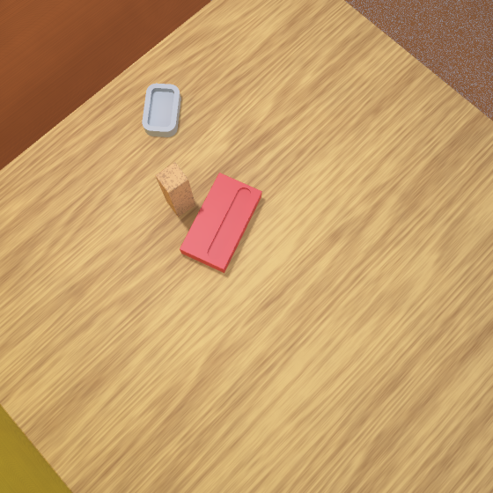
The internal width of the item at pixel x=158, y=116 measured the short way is 3.5 centimeters.
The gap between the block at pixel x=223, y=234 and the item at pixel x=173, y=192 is 1.4 centimeters.
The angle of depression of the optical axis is 75°.
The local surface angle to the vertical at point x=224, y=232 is 89°.
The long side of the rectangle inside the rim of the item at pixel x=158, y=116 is 6.6 centimeters.
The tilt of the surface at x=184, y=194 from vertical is 0°.
